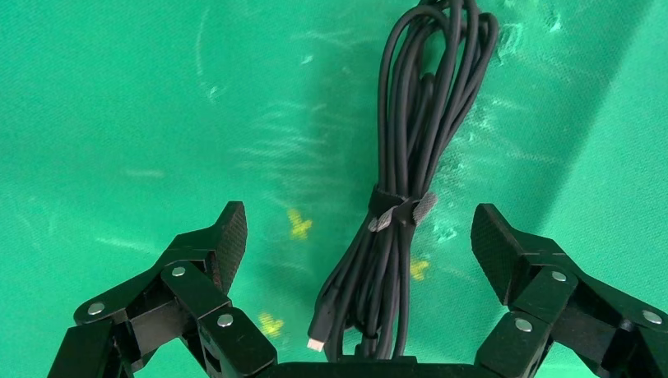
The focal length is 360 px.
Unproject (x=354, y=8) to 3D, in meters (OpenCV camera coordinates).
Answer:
(0.010, -0.084, 0.166)

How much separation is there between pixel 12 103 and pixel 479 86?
234 mm

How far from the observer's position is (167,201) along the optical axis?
193 millimetres

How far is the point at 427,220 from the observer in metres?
0.182

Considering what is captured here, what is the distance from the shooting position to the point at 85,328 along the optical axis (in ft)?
0.281

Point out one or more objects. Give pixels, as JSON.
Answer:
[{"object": "cable", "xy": [419, 130]}]

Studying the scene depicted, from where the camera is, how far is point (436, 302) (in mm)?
190

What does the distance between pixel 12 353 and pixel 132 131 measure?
0.164m

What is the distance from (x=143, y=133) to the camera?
0.187m

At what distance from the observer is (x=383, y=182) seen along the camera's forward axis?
16.4 cm

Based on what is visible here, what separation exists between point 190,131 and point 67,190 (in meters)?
0.079

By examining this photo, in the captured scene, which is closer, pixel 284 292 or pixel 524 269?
pixel 524 269

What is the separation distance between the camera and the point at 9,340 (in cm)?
21.9

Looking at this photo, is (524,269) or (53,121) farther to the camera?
(53,121)

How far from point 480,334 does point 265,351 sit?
15.5cm

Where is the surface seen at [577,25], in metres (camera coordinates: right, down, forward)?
(0.109, -0.073, 0.158)

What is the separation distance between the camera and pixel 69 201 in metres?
0.198

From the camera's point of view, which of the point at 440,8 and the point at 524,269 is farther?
the point at 440,8
